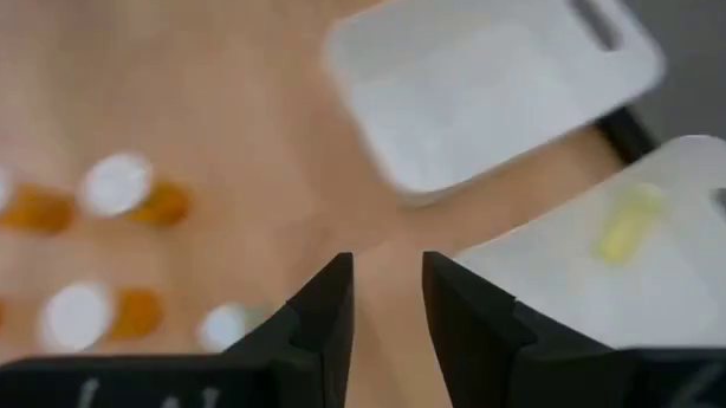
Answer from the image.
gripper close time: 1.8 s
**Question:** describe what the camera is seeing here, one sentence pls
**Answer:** A blurry view past black gripper fingers of a wooden-looking surface with several white-capped orange bottles on the left and two white trays on the right, one holding a small yellow object.

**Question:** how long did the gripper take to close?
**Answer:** 1.8 s

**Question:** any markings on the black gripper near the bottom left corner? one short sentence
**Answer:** Yes, there are a few small light-colored marks on it.

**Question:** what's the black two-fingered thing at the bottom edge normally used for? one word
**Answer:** Gripping

**Question:** Compute the depth of the spot at pixel 161,279 in camera coordinates.
**Answer:** About 32.7 centimeters

